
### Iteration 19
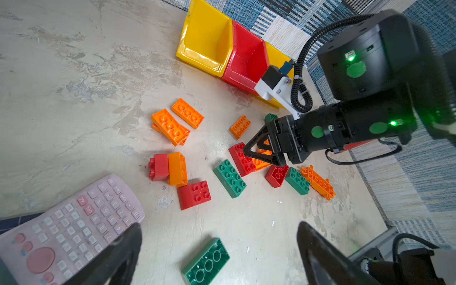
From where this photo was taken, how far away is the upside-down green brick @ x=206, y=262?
23.1 centimeters.
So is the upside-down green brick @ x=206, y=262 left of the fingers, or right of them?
Left.
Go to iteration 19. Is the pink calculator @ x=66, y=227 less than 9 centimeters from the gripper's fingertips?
No.

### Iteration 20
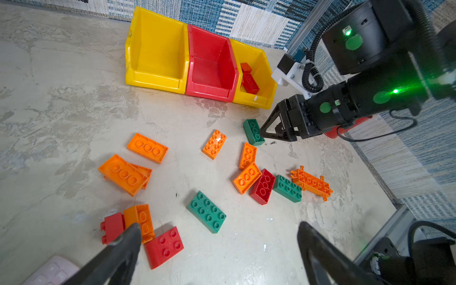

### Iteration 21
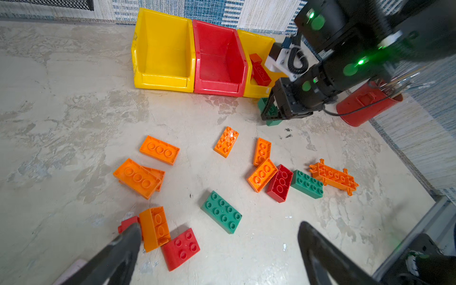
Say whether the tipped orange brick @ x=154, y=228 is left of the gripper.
Yes.

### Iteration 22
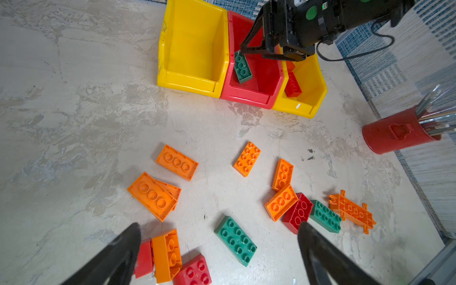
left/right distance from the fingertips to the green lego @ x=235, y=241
Right: 2.8 centimeters.
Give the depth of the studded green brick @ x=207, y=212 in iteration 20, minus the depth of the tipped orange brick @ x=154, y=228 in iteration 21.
4.4 centimeters.
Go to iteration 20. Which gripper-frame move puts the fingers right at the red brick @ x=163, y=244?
Left: 7.6 centimeters, down: 13.8 centimeters and forward: 7.8 centimeters.
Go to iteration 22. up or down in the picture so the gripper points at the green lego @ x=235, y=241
Down.
